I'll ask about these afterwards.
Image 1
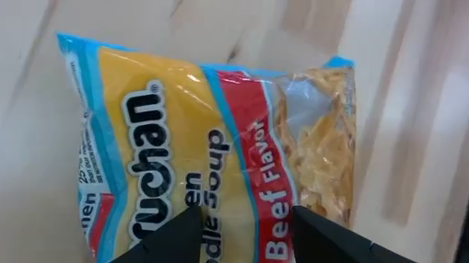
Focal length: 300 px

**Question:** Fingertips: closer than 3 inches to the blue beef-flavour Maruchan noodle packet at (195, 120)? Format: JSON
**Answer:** {"value": true}

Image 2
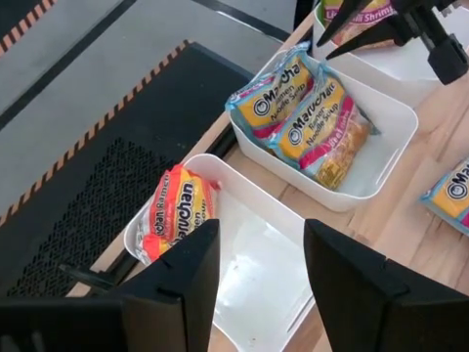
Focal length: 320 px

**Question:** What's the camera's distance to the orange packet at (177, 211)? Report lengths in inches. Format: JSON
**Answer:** {"value_in": 13.0}

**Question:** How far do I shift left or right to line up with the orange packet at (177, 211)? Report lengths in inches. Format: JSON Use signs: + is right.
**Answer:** {"right_in": -2.7}

